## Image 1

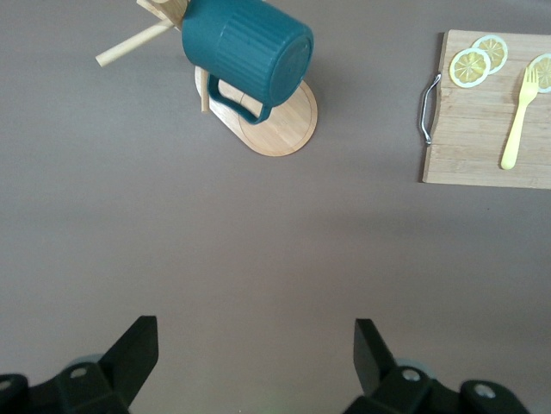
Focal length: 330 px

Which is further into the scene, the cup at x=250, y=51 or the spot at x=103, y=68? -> That's the spot at x=103, y=68.
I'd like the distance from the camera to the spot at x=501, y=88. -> Close to 21 inches.
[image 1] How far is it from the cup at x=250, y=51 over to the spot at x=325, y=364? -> roughly 23 inches
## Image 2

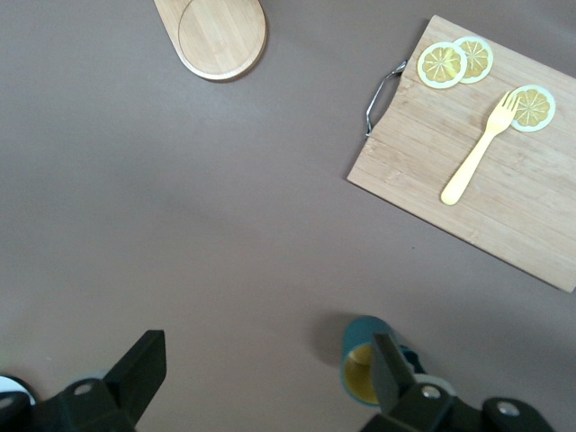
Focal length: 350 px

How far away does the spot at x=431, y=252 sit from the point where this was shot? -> Approximately 19 inches.
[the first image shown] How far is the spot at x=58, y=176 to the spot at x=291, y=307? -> Just about 19 inches.
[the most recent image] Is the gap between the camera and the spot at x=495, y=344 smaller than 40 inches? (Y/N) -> Y
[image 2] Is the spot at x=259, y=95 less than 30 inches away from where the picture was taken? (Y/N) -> Y
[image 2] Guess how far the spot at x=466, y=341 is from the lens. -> The depth is 19 inches.
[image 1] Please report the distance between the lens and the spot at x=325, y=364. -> Maybe 26 inches.
